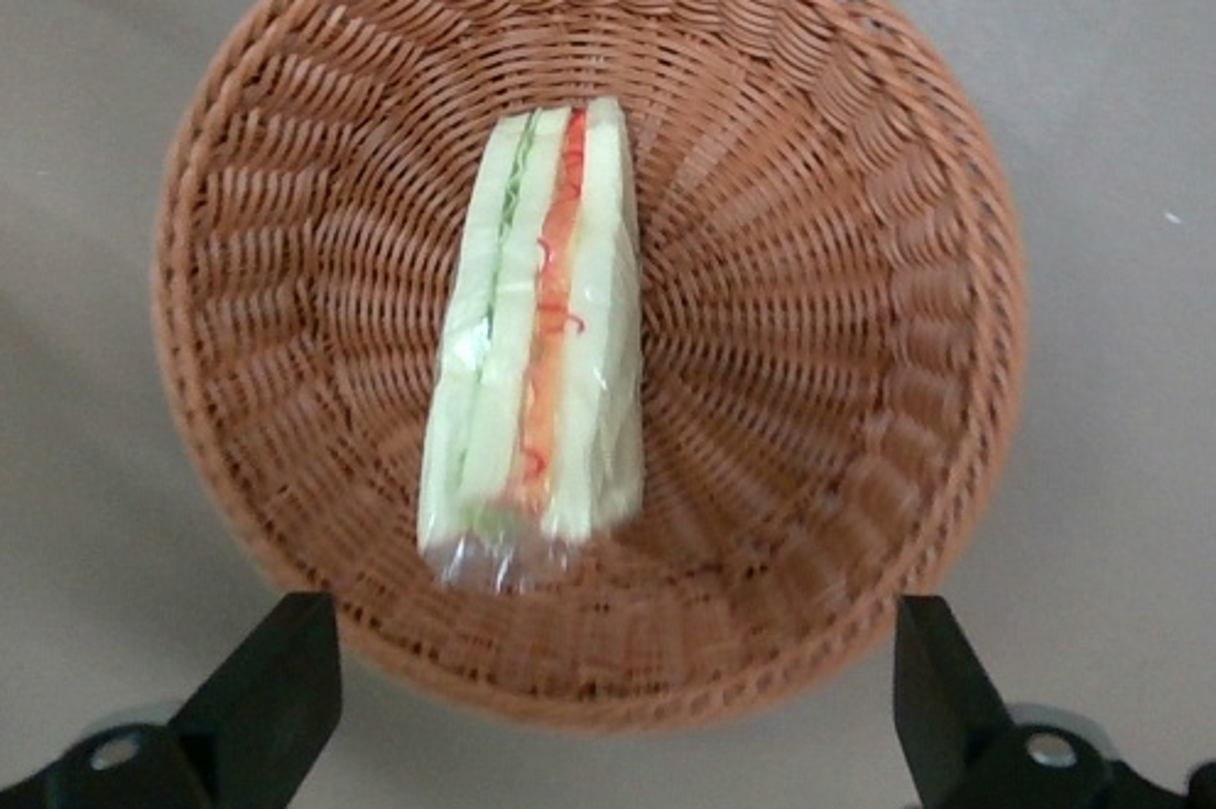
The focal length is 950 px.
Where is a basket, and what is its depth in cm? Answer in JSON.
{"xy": [886, 170], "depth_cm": 32.0}
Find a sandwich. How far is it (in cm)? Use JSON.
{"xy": [540, 346], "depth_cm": 26.7}
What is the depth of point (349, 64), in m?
0.33
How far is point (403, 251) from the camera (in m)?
0.36
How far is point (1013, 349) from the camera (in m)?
0.30
